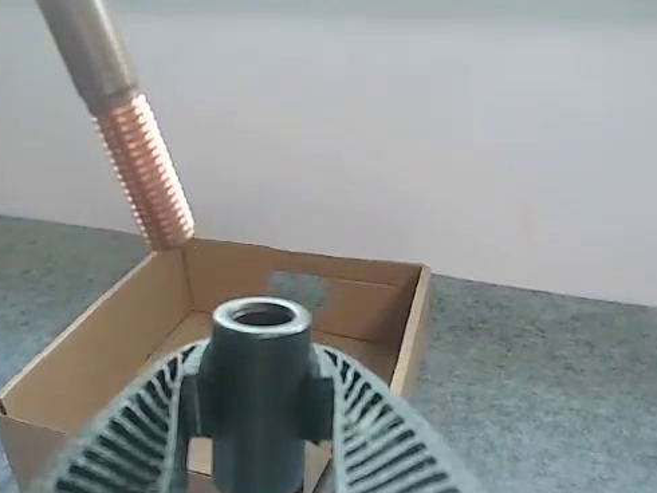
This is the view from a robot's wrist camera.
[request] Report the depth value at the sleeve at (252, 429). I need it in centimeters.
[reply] 11.1 centimeters.
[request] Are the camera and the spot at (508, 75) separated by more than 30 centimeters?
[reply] Yes.
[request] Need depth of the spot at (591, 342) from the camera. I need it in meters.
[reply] Roughly 0.432 meters.
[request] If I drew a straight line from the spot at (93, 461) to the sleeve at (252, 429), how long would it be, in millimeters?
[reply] Roughly 30 millimeters in a straight line.
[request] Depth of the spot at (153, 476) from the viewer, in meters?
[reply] Around 0.089 meters.
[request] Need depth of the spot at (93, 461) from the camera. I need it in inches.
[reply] Roughly 3.5 inches from the viewpoint.
